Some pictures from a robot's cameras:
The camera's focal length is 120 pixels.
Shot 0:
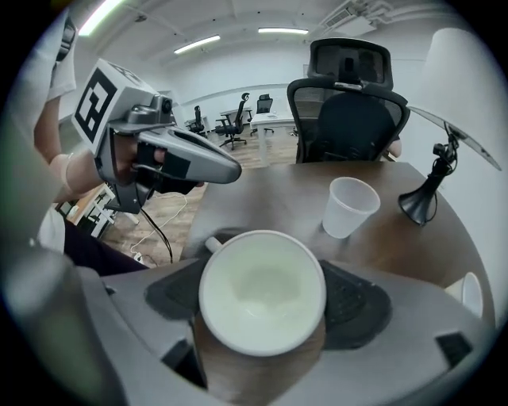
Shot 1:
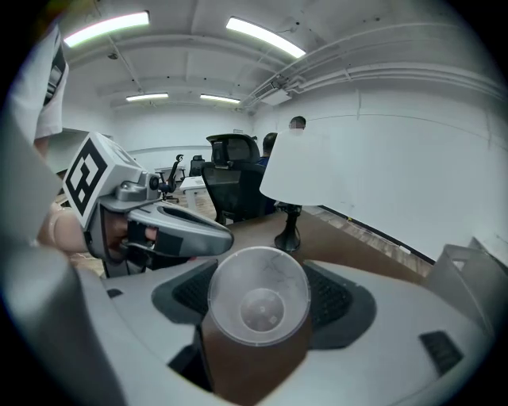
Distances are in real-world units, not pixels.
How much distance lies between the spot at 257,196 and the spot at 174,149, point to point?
approximately 4557 mm
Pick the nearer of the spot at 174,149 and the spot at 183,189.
the spot at 183,189
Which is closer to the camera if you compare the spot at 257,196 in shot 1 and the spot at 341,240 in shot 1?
the spot at 341,240 in shot 1
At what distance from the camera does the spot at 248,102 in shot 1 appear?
approximately 3603 mm
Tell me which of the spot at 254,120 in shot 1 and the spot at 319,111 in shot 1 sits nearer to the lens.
the spot at 319,111 in shot 1
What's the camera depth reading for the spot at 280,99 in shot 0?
approximately 3351 mm
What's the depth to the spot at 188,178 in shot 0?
approximately 104 mm
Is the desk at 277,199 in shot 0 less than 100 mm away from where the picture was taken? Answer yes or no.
no
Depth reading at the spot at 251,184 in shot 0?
approximately 289 mm
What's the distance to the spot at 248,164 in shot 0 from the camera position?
approximately 1962 mm
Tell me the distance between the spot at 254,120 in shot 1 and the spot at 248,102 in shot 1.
approximately 1012 mm
